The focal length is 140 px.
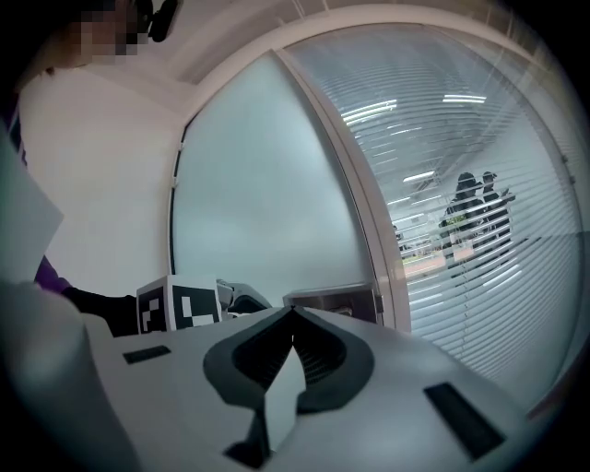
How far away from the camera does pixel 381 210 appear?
240mm

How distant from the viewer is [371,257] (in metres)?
0.25

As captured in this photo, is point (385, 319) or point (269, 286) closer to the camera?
point (385, 319)

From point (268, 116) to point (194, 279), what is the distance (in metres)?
0.56

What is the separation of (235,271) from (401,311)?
0.43 meters

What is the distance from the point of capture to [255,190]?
1.288 feet

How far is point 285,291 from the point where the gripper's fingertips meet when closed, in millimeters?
234

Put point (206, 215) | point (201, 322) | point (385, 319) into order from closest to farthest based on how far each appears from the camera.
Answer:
point (201, 322), point (385, 319), point (206, 215)

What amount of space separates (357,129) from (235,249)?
47.4cm

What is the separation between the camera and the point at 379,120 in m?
0.26

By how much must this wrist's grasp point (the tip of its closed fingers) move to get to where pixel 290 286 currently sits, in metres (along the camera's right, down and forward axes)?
(0.000, 0.063, 0.216)

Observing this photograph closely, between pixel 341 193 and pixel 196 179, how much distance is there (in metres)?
0.66

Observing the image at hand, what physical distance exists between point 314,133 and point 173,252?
84.6cm

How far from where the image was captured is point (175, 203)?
0.66 metres

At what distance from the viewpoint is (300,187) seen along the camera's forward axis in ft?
1.10

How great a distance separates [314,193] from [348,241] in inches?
5.35

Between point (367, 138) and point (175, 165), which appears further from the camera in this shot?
point (175, 165)

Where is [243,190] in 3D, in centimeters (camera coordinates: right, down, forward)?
(-15.8, -15.0, 41.4)

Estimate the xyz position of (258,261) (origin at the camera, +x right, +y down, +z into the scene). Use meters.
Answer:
(-0.095, 0.064, 0.366)

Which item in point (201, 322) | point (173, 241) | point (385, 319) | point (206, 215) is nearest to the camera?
point (201, 322)

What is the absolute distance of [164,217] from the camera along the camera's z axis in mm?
598

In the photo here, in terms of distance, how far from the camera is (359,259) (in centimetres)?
26.6

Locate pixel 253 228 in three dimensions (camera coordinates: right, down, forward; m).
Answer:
(-0.115, -0.027, 0.384)

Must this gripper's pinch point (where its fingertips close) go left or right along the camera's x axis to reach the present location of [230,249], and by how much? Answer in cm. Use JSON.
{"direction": "left", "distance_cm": 19.5}

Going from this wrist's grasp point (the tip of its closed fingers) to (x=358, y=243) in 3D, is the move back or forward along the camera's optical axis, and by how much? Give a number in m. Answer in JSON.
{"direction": "forward", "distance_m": 0.164}

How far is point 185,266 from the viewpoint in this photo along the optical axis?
1.794 ft

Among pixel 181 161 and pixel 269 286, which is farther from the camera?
pixel 181 161
